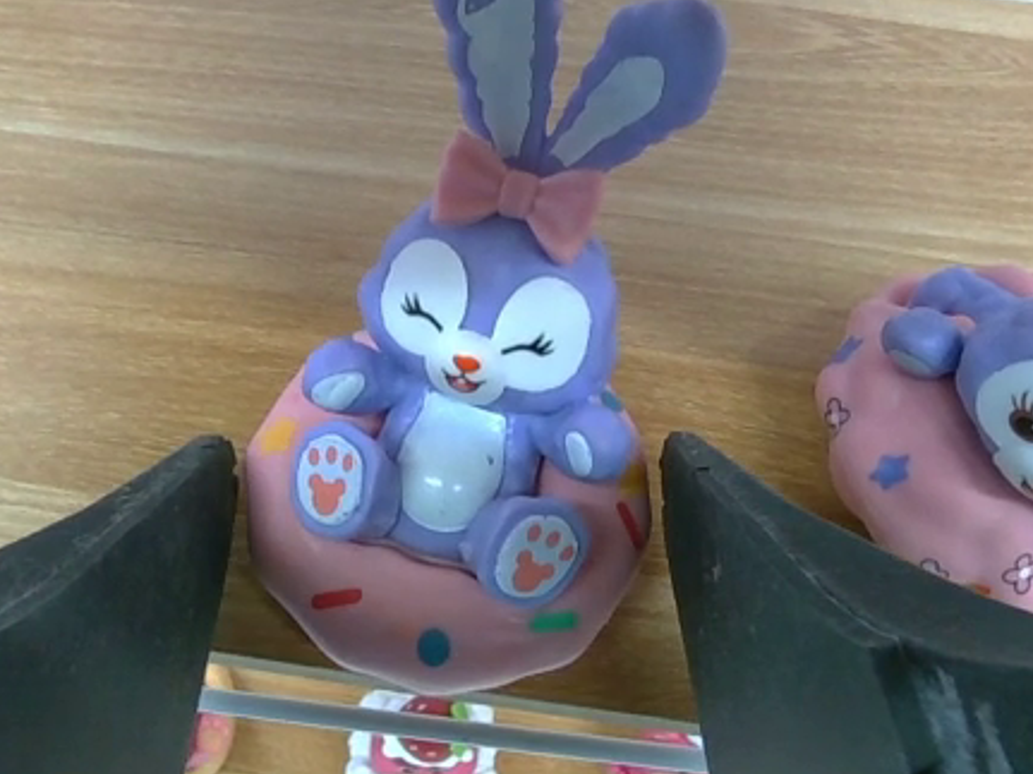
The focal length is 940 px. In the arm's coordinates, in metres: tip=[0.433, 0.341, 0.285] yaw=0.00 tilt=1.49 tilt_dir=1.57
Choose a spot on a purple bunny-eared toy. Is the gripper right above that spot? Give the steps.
Purple bunny-eared toy: at (490, 293)
Going straight down, the gripper lands at: (445, 460)
Gap right in the image: about 0.005 m
Gap up in the image: about 0.006 m
Image right, in the arm's axes = (cos(yaw), sin(yaw)) = (cos(0.00), sin(0.00)) = (1.000, 0.000)
Image up, in the arm's axes = (-sin(yaw), cos(yaw)) = (0.000, 1.000)
Move = gap right * image right + gap up * image up = 0.005 * (1.000, 0.000) + 0.006 * (0.000, 1.000) = (0.005, 0.006) m
New position = tip + move = (0.433, 0.341) + (0.005, 0.006) = (0.438, 0.347) m
Length of the move = sqrt(0.005^2 + 0.006^2) = 0.008 m
Lined up (within 0.02 m)? 0.008 < 0.02, so yes
